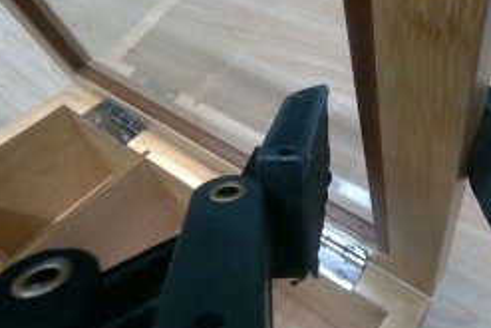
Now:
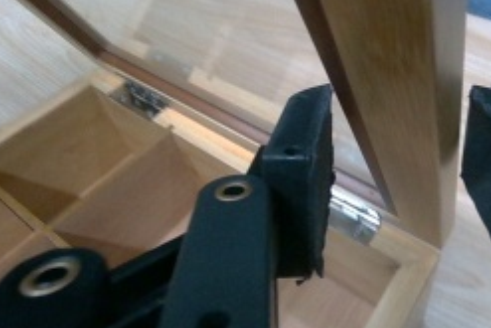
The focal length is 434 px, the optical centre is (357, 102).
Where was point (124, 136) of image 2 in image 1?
[102, 156]
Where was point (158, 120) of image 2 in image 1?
[133, 145]
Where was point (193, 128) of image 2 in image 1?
[170, 154]
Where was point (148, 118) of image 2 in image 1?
[123, 142]
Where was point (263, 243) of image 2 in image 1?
on the gripper
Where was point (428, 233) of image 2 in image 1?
[417, 281]
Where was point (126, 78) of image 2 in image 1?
[104, 97]
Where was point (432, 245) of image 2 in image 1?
[422, 291]
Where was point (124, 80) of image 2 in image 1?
[101, 99]
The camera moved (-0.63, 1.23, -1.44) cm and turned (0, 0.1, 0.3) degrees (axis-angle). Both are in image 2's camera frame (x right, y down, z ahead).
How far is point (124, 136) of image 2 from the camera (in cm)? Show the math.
In image 1: (102, 156)
Lens distortion: small
Without the rotation = (102, 156) rotated by (0, -0.1, -0.3) degrees = (101, 157)
Parallax in x = 101 - 124 = -23 px
Pixels from centre = 101 - 357 = -256 px
Depth = (focal length * move right - pixels from centre * move ahead) / parallax = (434 * (-0.63) - (-256) * (-1.44)) / (-23) = (-273.42 - 368.64) / (-23) = -642.06 / (-23) = 27.9 cm
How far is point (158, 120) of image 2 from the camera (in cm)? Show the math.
In image 1: (133, 145)
Lens distortion: small
Without the rotation = (133, 145) rotated by (0, -0.1, -0.3) degrees = (132, 146)
Parallax in x = 132 - 158 = -26 px
Pixels from centre = 132 - 357 = -225 px
Depth = (focal length * move right - pixels from centre * move ahead) / parallax = (434 * (-0.63) - (-225) * (-1.44)) / (-26) = (-273.42 - 324) / (-26) = -597.42 / (-26) = 23.0 cm
